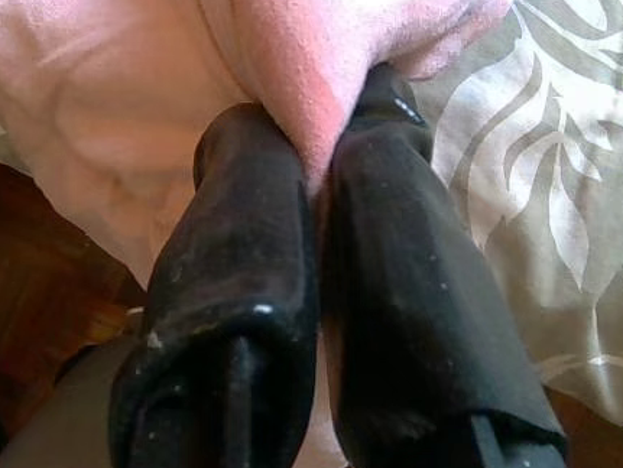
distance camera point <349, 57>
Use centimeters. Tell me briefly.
Point <349, 57> lies at roughly 7.1 cm from the camera.
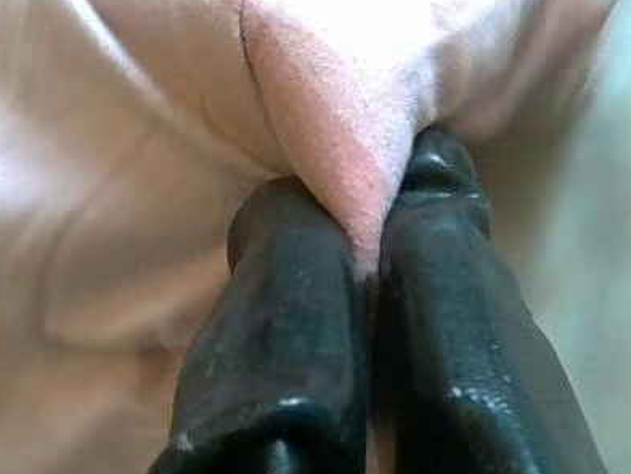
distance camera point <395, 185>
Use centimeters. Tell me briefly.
Point <395, 185> lies at roughly 7.5 cm from the camera.
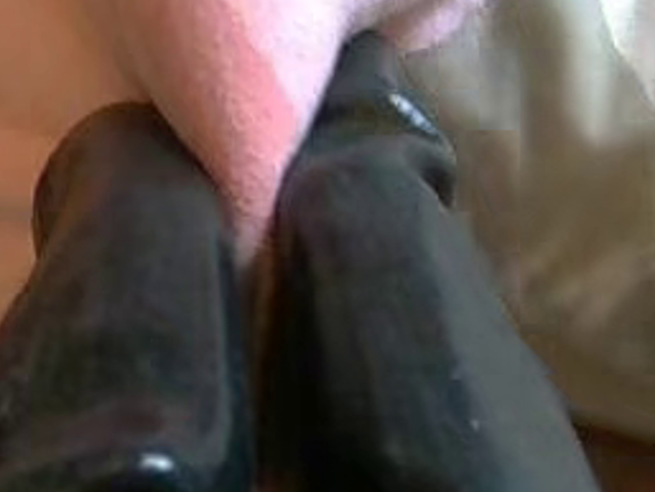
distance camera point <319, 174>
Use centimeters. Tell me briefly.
Point <319, 174> lies at roughly 6.7 cm from the camera.
